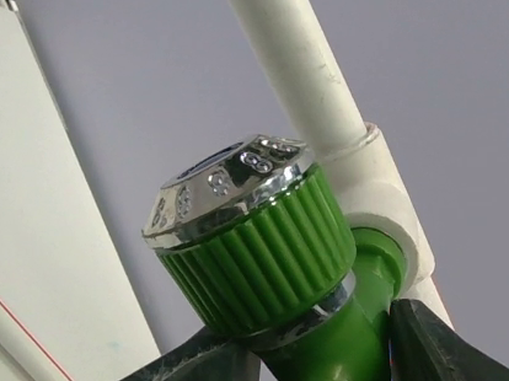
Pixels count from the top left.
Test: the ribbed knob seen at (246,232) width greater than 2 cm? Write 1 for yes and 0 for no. 1
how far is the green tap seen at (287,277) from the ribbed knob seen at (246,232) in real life approximately 1.1 cm
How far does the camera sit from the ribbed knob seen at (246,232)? approximately 8.9 cm
